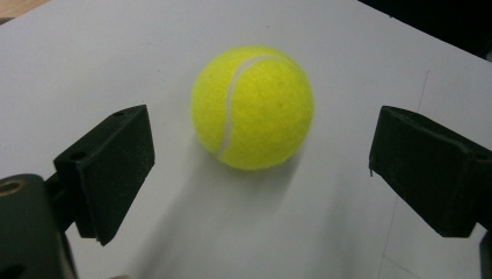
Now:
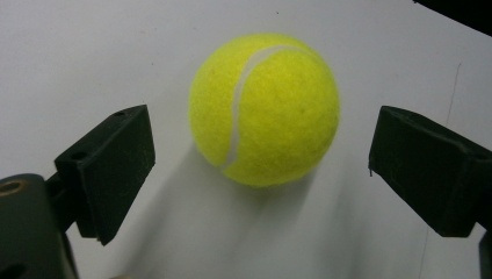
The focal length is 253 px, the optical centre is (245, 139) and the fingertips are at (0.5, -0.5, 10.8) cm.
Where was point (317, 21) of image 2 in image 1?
[302, 34]
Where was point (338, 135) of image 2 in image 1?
[313, 126]
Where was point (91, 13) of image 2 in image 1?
[104, 27]
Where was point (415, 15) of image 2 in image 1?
[390, 29]
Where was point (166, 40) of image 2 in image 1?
[170, 50]
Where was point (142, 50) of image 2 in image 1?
[149, 59]
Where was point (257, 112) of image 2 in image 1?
[245, 106]
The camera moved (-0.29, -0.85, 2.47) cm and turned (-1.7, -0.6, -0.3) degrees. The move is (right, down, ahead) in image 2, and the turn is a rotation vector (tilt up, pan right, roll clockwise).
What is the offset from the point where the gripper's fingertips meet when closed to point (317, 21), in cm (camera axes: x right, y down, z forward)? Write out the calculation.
Same point in image 1: (302, 34)
Lens distortion: small
With the camera's turn undone = (302, 34) rotated by (1.7, 0.6, 0.3) degrees = (306, 25)
Shift in x = 306 - 317 = -11 px
Pixels from centre = 306 - 245 = 61 px
Depth = (focal length · move right - pixels from centre · move ahead) / shift = (253 · (-0.29) - 61 · 2.47) / (-11) = (-73.37 - 150.67) / (-11) = -224.04 / (-11) = 20.4 cm
Right of the camera = (x - centre x) · depth / focal length = (317 - 245) · 20.4 / 253 = 5.8 cm
Down from the camera = (y - centre y) · depth / focal length = (21 - 139) · 20.4 / 253 = -9.5 cm
From the fingertips = (right, down, depth) - fingertips = (5.8, -9.5, 20.4) - (0.5, -0.5, 10.8) = (5.3, -9.0, 9.6) cm
Would closing now pinch that exact spot? no
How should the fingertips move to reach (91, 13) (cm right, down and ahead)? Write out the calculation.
Same point in image 1: (104, 27)
Lens distortion: small
With the camera's turn undone = (104, 27) rotated by (1.7, 0.6, 0.3) degrees = (106, 18)
Shift in x = 106 - 91 = 15 px
Pixels from centre = 106 - 245 = -139 px
Depth = (focal length · move right - pixels from centre · move ahead) / shift = (253 · (-0.29) - (-139) · 2.47) / 15 = (-73.37 - (-343.33)) / 15 = 269.96 / 15 = 18.0 cm
Right of the camera ≈ -11.2 cm
Down from the camera ≈ -9.1 cm
From the fingertips = (right, down, depth) - fingertips = (-11.2, -9.1, 18.0) - (0.5, -0.5, 10.8) = (-11.7, -8.6, 7.2) cm
Would closing now pinch that exact spot? no
